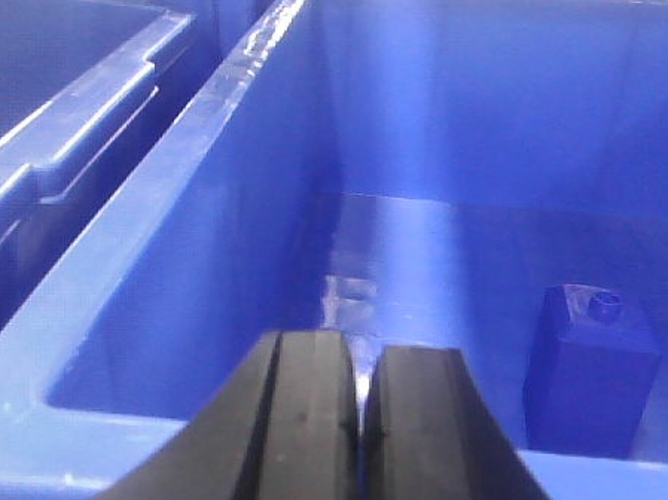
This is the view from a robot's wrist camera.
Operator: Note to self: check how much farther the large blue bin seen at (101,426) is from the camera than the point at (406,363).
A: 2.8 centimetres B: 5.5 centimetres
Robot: A
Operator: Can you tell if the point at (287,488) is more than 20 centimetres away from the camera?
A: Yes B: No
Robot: B
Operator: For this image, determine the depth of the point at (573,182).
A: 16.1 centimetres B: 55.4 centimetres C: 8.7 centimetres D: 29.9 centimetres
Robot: B
